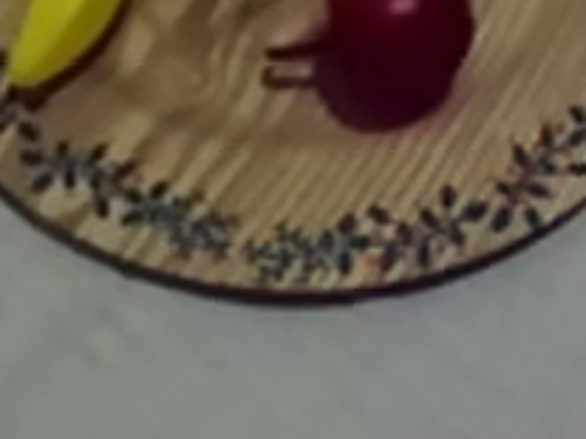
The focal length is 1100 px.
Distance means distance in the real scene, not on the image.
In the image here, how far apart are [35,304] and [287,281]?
90mm

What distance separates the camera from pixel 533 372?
1.142 feet

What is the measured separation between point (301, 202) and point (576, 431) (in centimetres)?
11.9

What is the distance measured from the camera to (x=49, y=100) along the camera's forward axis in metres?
0.39

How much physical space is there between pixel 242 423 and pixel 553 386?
10.3 cm

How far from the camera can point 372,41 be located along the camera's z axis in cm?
34.5

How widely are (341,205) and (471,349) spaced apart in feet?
0.21

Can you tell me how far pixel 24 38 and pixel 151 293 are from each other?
102 millimetres

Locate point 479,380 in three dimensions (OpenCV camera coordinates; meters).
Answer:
(0.061, 0.051, 0.350)

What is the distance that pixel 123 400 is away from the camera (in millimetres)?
362

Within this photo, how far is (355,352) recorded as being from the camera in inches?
14.06

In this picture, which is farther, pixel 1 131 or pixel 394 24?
pixel 1 131

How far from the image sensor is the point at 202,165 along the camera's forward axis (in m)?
0.38

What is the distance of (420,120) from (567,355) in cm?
9.3

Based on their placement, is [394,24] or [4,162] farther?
[4,162]

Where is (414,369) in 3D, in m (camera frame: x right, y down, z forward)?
(0.040, 0.048, 0.353)

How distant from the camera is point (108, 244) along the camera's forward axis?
369mm

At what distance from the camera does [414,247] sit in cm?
35.7

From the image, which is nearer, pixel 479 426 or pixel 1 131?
pixel 479 426

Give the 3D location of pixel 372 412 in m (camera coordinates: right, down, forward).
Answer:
(0.026, 0.062, 0.351)

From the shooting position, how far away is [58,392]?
0.37 m
